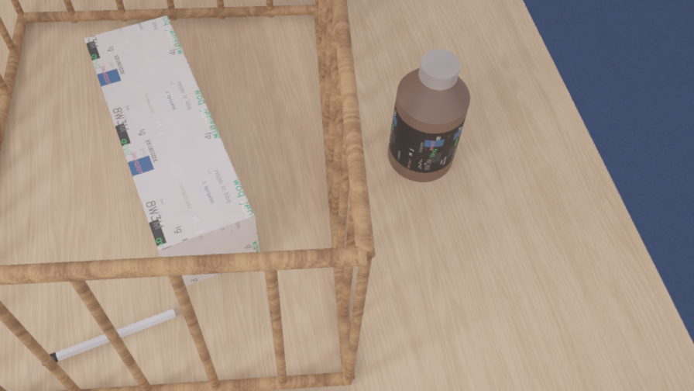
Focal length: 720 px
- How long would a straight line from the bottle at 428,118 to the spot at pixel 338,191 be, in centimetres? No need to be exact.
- 9 centimetres
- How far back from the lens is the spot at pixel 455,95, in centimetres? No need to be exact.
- 56 centimetres
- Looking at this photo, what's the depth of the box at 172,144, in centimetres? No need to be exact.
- 56 centimetres
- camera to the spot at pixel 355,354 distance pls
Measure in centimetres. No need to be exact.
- 48 centimetres
